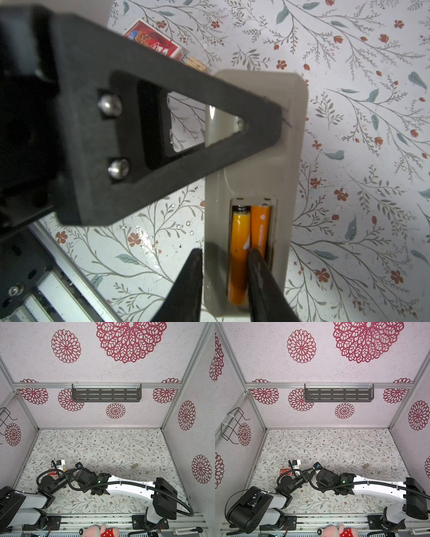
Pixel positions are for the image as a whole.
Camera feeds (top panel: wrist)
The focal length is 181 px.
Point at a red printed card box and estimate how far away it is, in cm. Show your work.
Pixel: (153, 39)
Opposite edges: (131, 26), (183, 52)
Size in pixels = √((183 - 131)² + (52 - 26)²) = 58 px
Physical size ≈ 9.0 cm
Depth = focal length × physical size / size in pixels = 181 × 9.0 / 58 = 28.1 cm
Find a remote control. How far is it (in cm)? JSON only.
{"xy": [257, 167], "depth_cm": 8.4}
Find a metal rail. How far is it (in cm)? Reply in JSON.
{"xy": [61, 278], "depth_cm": 22.0}
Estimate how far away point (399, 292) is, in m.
0.212
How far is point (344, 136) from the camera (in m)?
0.256
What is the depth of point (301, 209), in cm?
23.4
